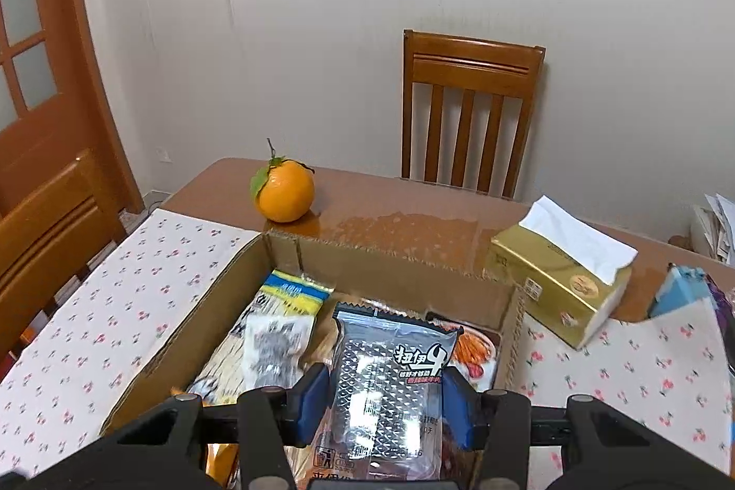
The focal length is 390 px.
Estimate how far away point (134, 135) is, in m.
1.627
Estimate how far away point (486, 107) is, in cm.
98.9
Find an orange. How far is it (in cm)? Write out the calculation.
Position in the image: (283, 185)
Endpoints: (264, 216), (302, 164)
Span in pixels = sqrt((302 - 264)^2 + (216 - 164)^2) = 64 px
Real span: about 8.1 cm
Distance from the camera = focal length * real span / span in pixels = 390 * 8.1 / 64 = 49.4 cm
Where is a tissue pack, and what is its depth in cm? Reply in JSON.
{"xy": [568, 299], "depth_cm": 32.7}
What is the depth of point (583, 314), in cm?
32.0
